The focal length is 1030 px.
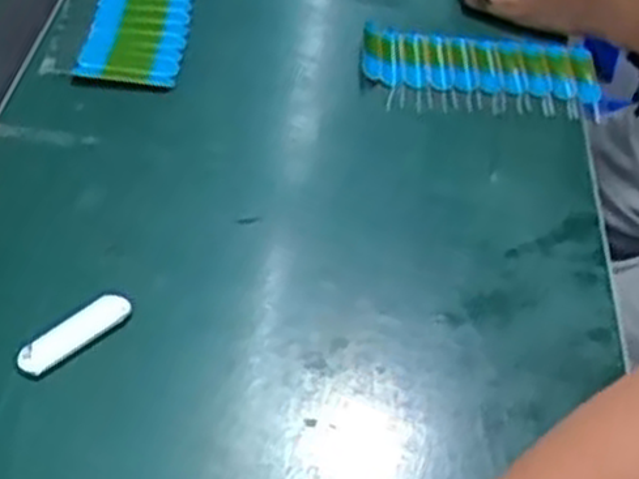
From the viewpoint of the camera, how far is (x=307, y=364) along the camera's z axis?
48.3 cm

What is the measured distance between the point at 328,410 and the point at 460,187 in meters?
0.172

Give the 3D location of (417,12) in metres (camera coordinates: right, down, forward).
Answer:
(0.067, -0.157, 0.717)

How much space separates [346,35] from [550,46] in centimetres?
14.2

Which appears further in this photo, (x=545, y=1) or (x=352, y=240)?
(x=545, y=1)

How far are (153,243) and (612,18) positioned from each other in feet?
1.241

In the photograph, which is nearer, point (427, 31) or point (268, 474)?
point (268, 474)

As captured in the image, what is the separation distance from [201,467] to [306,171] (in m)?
0.202

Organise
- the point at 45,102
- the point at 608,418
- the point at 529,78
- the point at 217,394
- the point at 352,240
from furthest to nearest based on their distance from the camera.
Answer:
the point at 529,78
the point at 45,102
the point at 352,240
the point at 217,394
the point at 608,418

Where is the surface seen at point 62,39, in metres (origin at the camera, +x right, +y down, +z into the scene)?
(-0.165, -0.129, 0.654)

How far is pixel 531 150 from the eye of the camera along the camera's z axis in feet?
2.023

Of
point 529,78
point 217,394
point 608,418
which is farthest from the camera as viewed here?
point 529,78

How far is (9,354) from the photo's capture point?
46.3cm

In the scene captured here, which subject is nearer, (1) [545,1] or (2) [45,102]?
(2) [45,102]

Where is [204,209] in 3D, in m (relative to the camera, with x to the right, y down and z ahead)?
(-0.062, -0.016, 0.553)

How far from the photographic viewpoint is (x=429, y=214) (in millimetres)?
559

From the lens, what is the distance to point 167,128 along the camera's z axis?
1.967 ft

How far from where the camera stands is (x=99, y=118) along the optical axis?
596 mm

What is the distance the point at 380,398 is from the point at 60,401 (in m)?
0.142

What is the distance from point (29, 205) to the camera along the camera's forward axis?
1.767 feet

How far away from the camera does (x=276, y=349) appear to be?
49.0cm

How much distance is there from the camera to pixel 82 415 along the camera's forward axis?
44.4 centimetres
